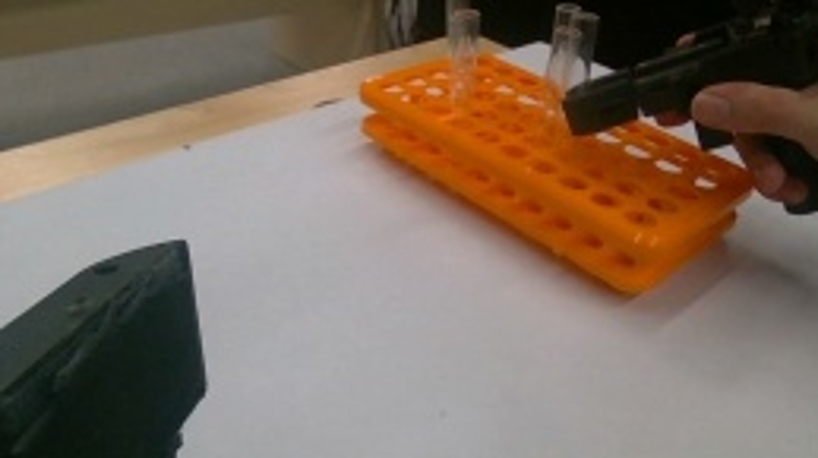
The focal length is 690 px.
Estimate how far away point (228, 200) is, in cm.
42.3
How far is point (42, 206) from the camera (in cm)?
39.9
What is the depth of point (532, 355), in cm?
33.9
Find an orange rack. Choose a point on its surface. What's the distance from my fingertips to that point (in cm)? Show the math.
Where the fingertips would meet: pixel (526, 291), depth ≈ 11.2 cm
Orange rack: pixel (623, 197), depth ≈ 37.9 cm
Ahead = object depth - fingertip depth = 37.9 - 11.2 = 26.7 cm
Right of the fingertips ≈ 8.0 cm
Down from the fingertips ≈ -3.6 cm
Total distance = √(ahead² + right² + down²) = √(26.7² + 8.0² + (-3.6)²) = 28.1 cm
